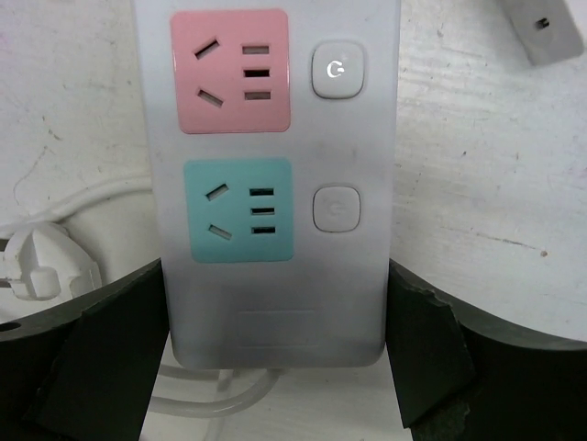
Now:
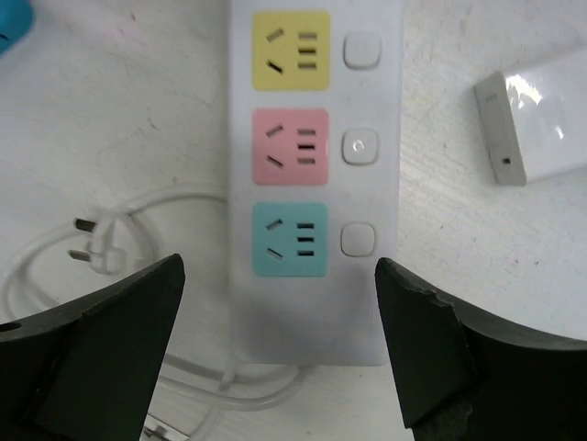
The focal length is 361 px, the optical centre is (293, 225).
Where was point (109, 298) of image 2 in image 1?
on the gripper
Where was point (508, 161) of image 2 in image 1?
[545, 23]
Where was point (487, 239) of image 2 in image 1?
[536, 151]
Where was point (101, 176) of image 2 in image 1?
[28, 217]
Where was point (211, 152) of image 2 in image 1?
[135, 148]
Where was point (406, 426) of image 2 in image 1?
on the gripper
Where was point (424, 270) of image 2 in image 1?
[454, 218]
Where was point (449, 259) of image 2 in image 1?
[486, 194]
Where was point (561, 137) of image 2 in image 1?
out of view
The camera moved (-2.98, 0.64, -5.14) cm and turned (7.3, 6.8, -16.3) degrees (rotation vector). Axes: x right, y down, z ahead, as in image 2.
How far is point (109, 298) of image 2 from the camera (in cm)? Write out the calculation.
Same point in image 1: it moves with the camera, so can't triangulate
Estimated depth ≈ 9.7 cm
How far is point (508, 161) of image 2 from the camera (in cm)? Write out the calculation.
Same point in image 1: (545, 23)
Lens distortion: small
Corrected for the turn = (545, 23) rotated by (-7.3, -6.8, 16.3) degrees = (511, 154)
Shift in y = 154 − 161 = -7 px, too small to triangulate
Estimated depth ≈ 17.5 cm
